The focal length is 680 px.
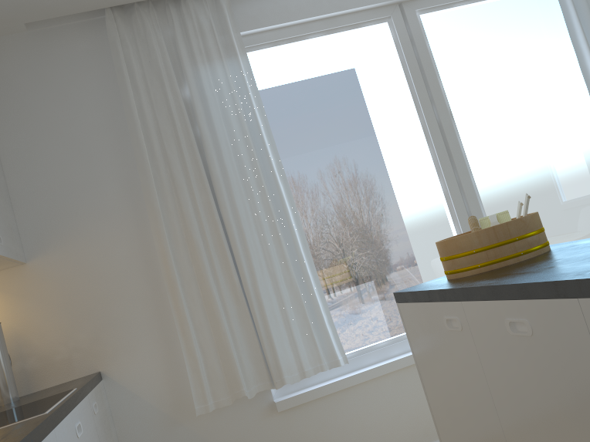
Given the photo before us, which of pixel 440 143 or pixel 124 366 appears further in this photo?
pixel 440 143

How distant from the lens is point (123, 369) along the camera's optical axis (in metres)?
3.38

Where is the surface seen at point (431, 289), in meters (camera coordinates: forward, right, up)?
(2.22, 0.44, -0.22)

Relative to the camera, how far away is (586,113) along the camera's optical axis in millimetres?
4115

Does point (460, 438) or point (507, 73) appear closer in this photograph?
point (460, 438)

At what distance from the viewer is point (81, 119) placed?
3.49 m

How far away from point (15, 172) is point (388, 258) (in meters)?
1.98

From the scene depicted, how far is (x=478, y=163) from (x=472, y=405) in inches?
81.8

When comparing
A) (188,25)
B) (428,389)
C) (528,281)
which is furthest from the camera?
(188,25)

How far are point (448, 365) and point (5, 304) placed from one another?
2166 mm

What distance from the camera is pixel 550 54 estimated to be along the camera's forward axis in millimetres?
4123

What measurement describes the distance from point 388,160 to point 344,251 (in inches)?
23.0

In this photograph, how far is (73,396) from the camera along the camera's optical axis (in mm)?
2446

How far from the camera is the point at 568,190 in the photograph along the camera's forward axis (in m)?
4.03

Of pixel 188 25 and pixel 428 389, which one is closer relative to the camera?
pixel 428 389

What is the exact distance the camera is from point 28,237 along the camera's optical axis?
11.1 feet

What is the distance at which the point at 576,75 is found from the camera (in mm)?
4137

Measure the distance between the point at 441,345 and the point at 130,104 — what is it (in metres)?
2.04

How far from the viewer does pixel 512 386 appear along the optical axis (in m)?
1.84

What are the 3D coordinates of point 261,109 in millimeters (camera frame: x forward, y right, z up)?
(3646, -180, 600)

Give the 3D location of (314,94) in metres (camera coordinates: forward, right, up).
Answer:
(3.82, 0.11, 0.71)

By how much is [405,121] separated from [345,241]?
787mm

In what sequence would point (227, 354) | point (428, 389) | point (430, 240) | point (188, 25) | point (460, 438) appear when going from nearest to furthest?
1. point (460, 438)
2. point (428, 389)
3. point (227, 354)
4. point (188, 25)
5. point (430, 240)
